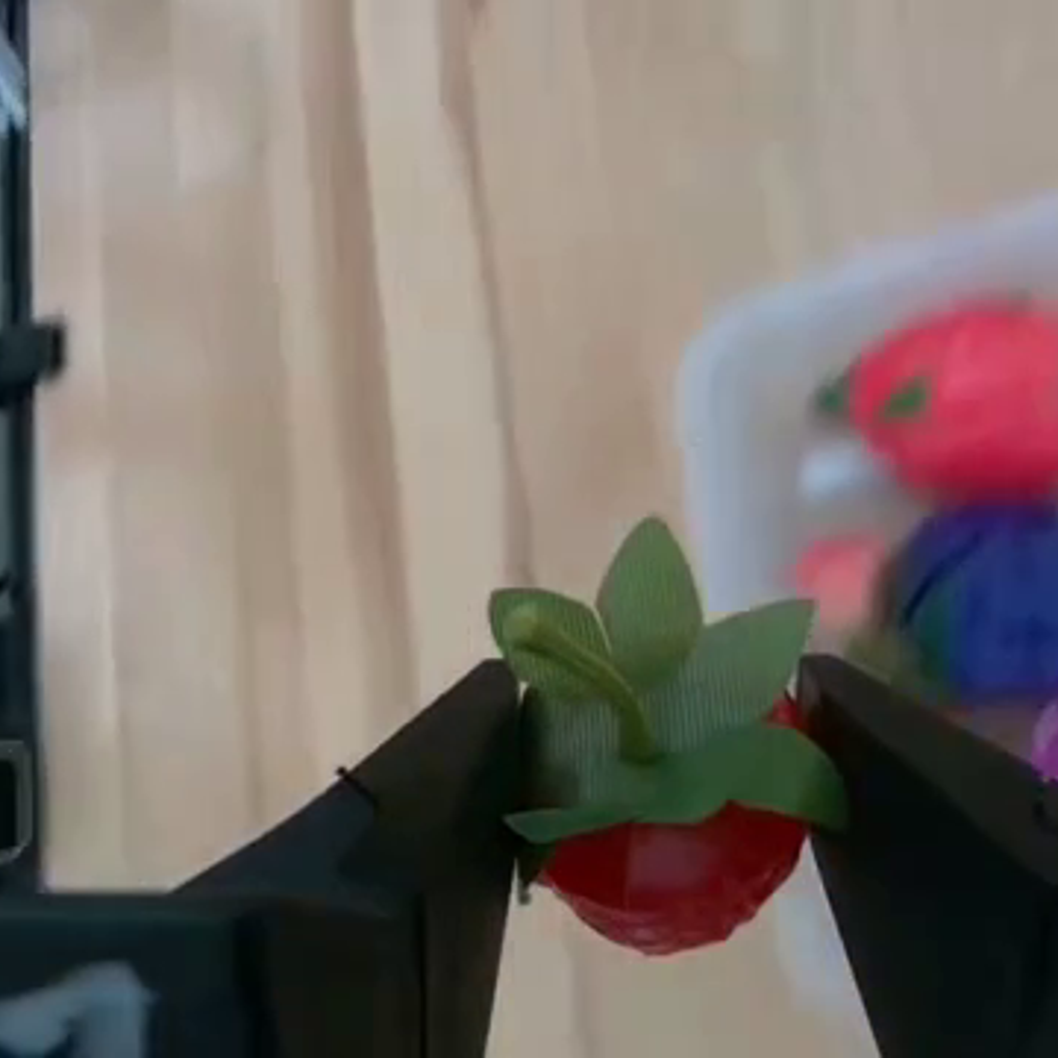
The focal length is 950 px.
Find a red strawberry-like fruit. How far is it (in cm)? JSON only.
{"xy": [1003, 395], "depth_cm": 21.4}
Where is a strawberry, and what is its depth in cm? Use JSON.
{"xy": [689, 783], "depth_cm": 8.6}
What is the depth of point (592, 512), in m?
0.30
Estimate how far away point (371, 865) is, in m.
0.06
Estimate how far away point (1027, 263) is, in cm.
22.0
